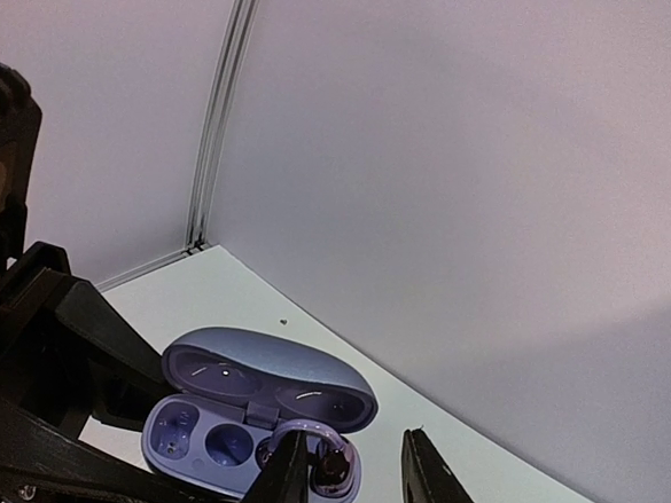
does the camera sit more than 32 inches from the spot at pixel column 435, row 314 nope
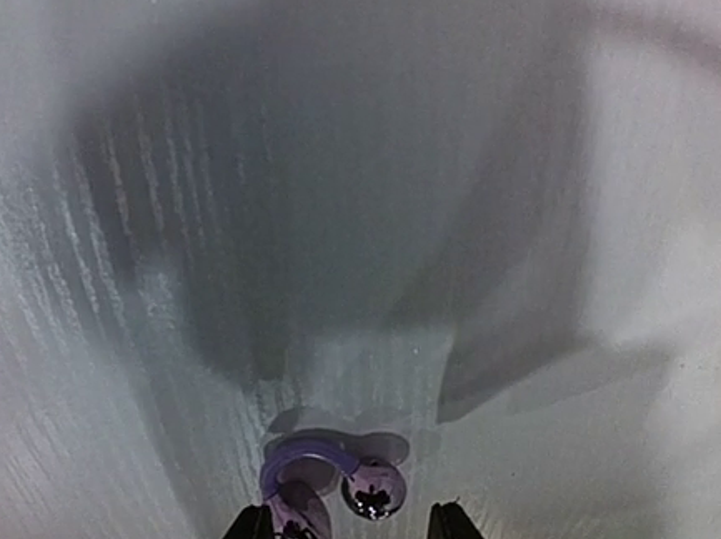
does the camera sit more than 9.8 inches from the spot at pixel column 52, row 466 nope
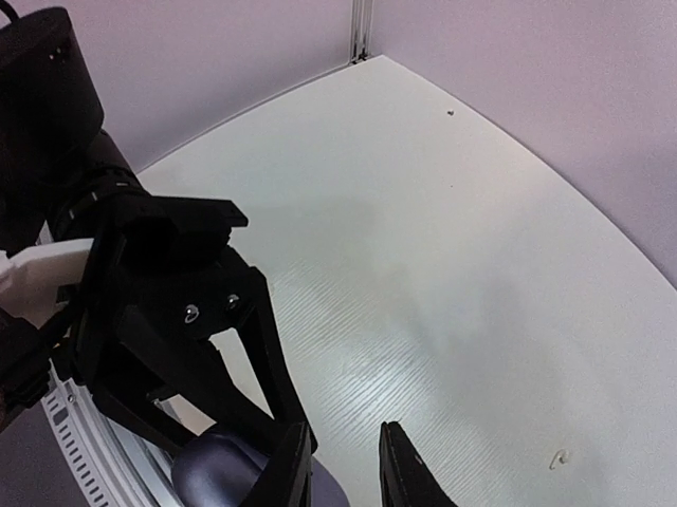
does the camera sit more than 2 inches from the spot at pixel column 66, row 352 yep
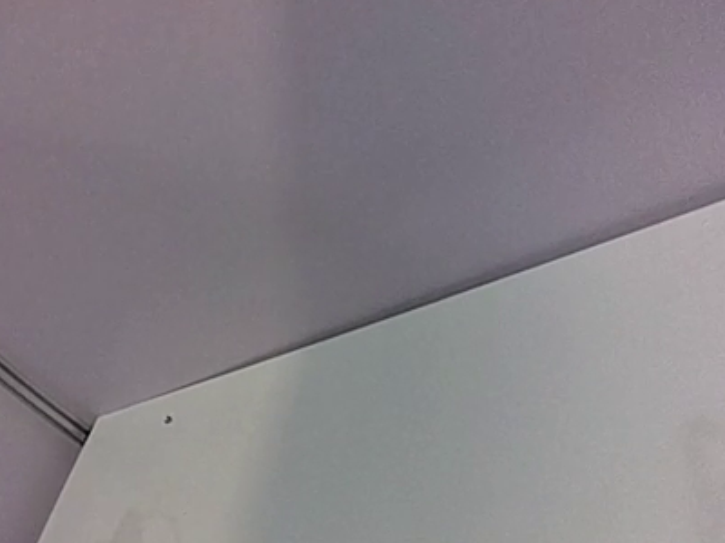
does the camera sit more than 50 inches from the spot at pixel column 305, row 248 nope
